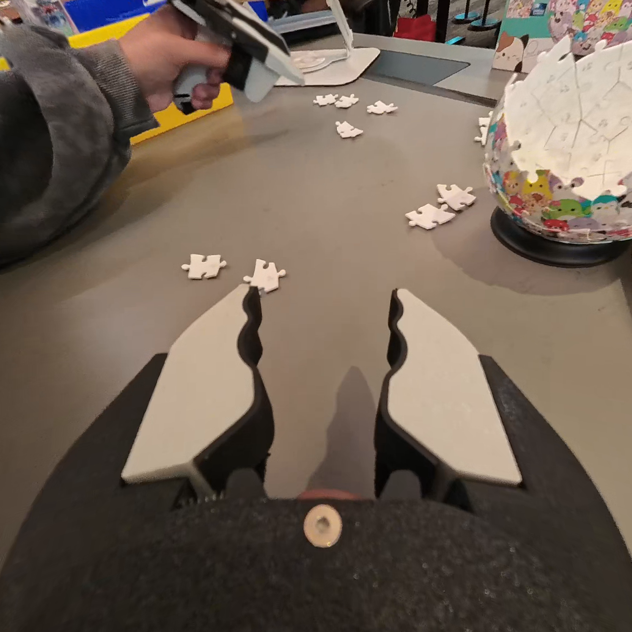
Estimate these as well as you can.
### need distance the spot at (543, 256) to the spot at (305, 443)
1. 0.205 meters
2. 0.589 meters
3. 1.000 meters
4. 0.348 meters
1

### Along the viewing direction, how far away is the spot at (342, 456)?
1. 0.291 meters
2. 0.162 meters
2

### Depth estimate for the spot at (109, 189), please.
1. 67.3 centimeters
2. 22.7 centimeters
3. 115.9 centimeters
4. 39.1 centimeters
4

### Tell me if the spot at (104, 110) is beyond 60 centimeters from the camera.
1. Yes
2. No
2

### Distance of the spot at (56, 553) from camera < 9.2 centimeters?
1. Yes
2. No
1

